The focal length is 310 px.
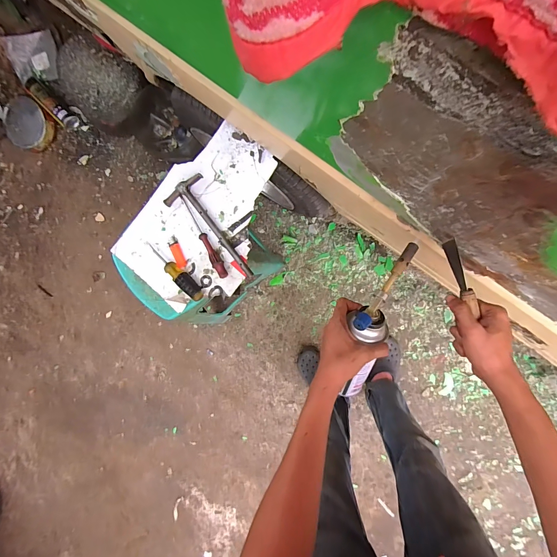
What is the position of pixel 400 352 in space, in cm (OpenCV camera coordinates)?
(43.1, 26.3, 111.3)

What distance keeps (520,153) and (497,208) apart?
0.283ft

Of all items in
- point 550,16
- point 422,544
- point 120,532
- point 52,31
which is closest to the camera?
point 550,16

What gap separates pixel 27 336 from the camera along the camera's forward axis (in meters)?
1.280

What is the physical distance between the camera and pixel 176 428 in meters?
1.235

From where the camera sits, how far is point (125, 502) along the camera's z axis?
1250 millimetres

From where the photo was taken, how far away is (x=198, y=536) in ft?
4.028

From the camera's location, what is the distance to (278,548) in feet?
1.090

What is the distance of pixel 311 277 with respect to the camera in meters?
1.152

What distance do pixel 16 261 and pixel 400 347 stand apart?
5.064 ft

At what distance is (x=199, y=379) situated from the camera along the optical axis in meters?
1.219

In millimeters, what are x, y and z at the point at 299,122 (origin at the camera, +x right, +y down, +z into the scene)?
(41, -314, 635)

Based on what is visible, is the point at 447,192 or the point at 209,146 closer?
the point at 447,192

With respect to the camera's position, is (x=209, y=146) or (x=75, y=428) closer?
(x=209, y=146)

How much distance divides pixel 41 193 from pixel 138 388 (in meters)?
0.870

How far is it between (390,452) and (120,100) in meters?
1.350

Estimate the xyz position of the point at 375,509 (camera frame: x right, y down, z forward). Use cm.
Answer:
(35.6, 85.1, 115.7)

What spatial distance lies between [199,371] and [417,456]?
0.822 metres

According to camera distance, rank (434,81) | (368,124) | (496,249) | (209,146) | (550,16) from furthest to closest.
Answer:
(209,146), (496,249), (368,124), (434,81), (550,16)

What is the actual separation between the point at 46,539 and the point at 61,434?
0.463m

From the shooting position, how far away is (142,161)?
47.03 inches

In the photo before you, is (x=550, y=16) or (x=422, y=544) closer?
(x=550, y=16)

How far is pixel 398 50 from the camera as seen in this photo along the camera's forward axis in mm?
208
